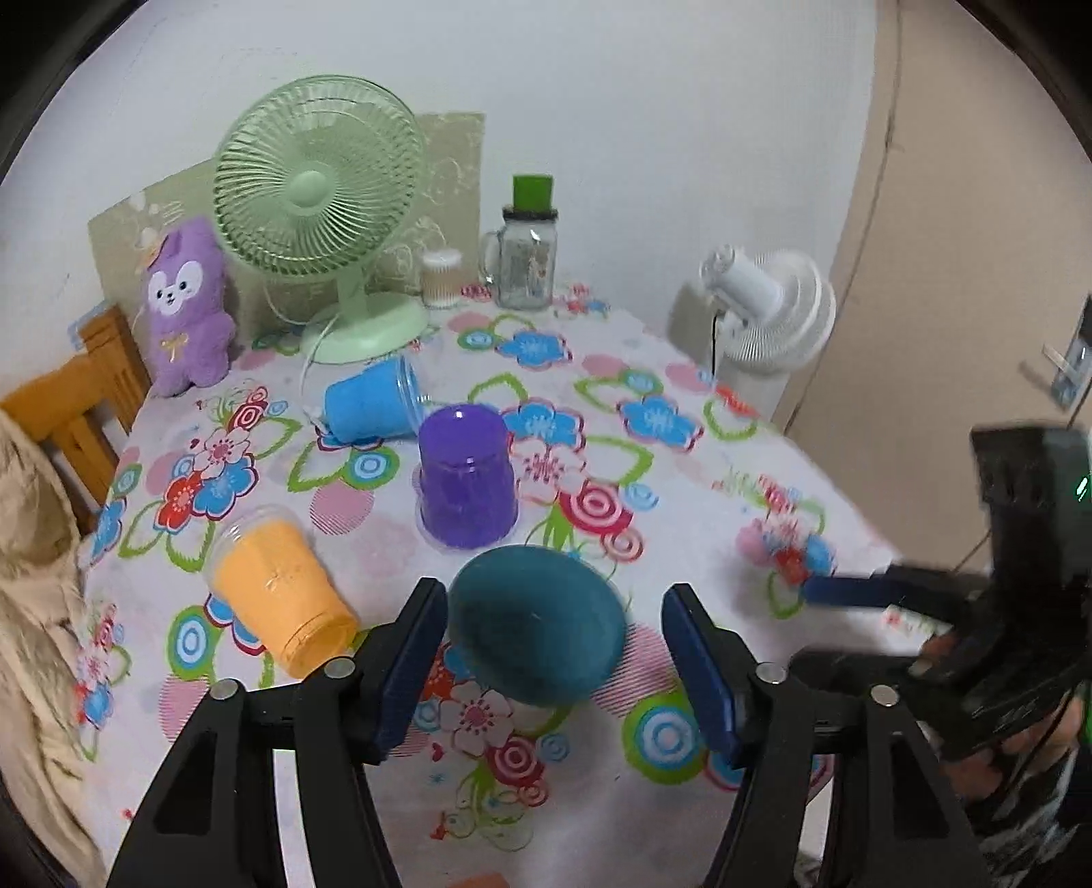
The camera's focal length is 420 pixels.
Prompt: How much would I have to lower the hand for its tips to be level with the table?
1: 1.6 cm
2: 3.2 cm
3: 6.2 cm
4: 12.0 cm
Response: 4

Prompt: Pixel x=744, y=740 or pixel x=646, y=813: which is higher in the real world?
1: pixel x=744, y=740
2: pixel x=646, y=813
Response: 1

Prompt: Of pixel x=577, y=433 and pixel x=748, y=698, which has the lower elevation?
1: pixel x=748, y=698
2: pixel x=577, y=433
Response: 2

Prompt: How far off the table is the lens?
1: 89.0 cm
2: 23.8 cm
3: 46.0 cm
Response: 2

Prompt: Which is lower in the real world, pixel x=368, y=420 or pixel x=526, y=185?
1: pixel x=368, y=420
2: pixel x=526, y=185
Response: 1

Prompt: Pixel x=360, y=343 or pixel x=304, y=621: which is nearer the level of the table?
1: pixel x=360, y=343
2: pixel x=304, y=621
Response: 1

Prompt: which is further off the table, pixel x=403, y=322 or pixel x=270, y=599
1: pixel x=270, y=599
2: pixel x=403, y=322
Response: 1

